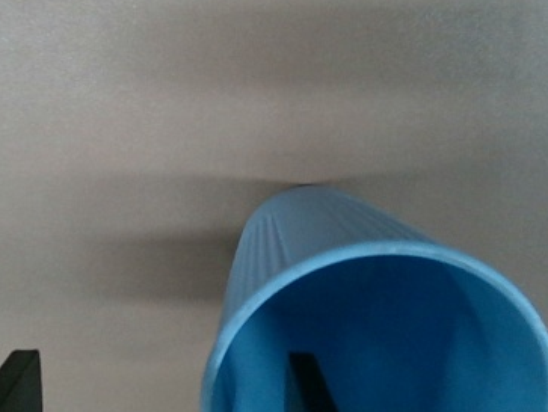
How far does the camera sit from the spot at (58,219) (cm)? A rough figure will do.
22 centimetres.
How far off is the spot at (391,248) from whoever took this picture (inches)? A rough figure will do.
5 inches.
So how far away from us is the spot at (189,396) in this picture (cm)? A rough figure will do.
25 centimetres.
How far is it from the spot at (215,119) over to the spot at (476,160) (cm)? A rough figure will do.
10 centimetres.
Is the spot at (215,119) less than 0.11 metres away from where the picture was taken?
Nope.
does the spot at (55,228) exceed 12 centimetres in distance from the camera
Yep.
